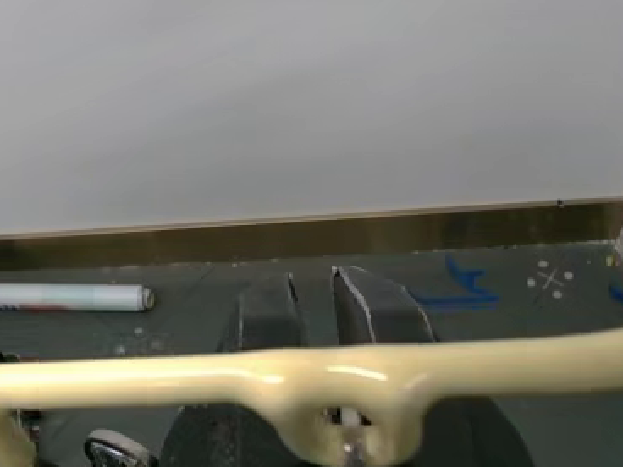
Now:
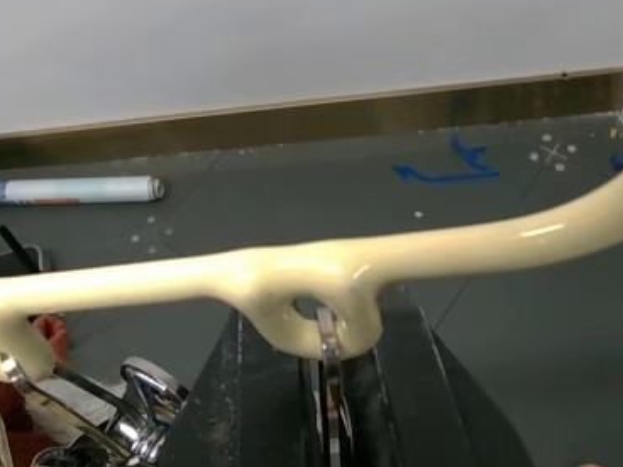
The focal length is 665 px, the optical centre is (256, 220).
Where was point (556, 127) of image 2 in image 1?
[551, 253]
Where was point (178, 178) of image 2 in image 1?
[169, 288]
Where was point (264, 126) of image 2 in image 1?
[259, 240]
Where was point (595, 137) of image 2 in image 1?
[591, 265]
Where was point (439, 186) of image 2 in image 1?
[435, 309]
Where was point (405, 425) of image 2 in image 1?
on the gripper
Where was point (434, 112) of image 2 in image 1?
[429, 233]
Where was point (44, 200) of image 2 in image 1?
[29, 305]
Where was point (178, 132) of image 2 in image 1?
[171, 243]
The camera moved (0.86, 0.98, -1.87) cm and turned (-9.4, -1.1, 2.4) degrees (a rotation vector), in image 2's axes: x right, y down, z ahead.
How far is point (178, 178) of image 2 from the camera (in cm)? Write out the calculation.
Same point in image 1: (169, 288)
Lens distortion: small
Without the rotation = (169, 288) rotated by (9.4, 1.1, -2.4) degrees = (183, 182)
Parallax in x = 183 - 178 = 5 px, too small to triangulate
Depth by eye: about 109.6 cm
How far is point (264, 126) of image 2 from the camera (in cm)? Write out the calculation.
Same point in image 1: (259, 240)
Lens distortion: small
Without the rotation = (259, 240) rotated by (9.4, 1.1, -2.4) degrees = (270, 130)
Parallax in x = 270 - 264 = 6 px, too small to triangulate
Depth by eye: about 105.5 cm
